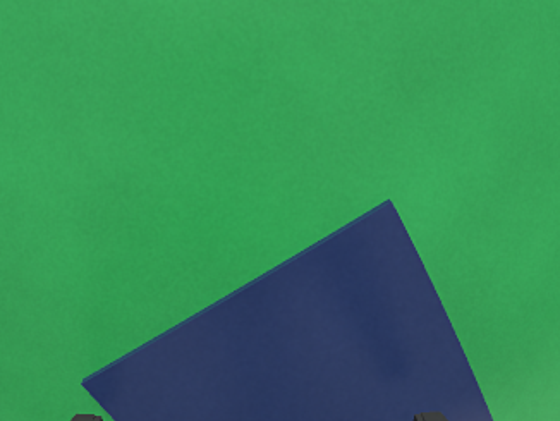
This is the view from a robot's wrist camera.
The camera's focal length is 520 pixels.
camera to the tile at <301, 387> distance pls
=> 110 mm
Which lies at the greater depth: pixel <500, 408> or pixel <179, 19>?
=> pixel <500, 408>
Give me the depth of pixel <310, 327>.
=> 106 mm
Quick one: depth of pixel <76, 334>?
=> 103 mm
